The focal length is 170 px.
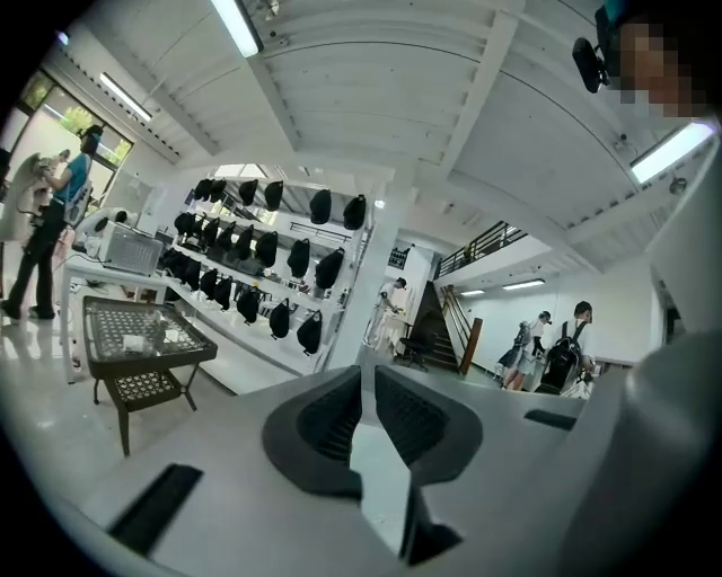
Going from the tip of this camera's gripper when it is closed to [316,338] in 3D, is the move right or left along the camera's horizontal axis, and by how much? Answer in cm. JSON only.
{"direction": "left", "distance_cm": 28.2}

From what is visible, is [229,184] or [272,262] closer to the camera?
[272,262]

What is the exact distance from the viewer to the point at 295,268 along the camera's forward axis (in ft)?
3.408

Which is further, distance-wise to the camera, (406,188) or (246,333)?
(406,188)

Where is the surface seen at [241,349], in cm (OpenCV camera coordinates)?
(-137.3, 72.2, 163.5)

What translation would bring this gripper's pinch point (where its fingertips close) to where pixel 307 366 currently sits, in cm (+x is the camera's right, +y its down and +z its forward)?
(-36.2, 45.9, 88.9)

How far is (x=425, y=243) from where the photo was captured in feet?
25.140

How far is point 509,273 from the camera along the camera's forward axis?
10.428ft

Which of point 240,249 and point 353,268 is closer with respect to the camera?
point 240,249

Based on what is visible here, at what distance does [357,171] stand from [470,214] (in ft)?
21.800

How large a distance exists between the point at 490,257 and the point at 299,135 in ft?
14.468

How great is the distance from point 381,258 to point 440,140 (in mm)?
1369

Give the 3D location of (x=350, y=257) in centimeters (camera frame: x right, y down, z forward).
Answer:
(-8.1, -18.5, 107.3)

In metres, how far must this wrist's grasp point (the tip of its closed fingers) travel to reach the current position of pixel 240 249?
1.378

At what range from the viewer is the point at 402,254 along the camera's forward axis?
7.682 metres

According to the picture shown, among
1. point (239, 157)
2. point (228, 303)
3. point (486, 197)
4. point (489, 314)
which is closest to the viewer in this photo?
point (228, 303)

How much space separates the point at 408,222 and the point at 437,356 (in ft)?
19.069

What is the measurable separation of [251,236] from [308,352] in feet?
3.100

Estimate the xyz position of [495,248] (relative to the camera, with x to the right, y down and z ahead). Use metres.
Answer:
(3.478, -0.999, 3.768)

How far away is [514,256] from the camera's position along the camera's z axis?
8.574 ft

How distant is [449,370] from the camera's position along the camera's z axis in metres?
3.114

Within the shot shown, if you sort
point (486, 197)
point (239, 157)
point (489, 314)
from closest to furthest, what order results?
1. point (486, 197)
2. point (239, 157)
3. point (489, 314)

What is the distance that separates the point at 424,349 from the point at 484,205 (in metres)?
2.332

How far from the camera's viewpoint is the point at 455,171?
1606mm

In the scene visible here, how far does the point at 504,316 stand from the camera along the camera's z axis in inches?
150.88

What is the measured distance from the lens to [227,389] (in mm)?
1130

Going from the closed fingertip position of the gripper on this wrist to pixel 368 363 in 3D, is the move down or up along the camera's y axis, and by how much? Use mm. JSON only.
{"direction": "down", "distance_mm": 1081}
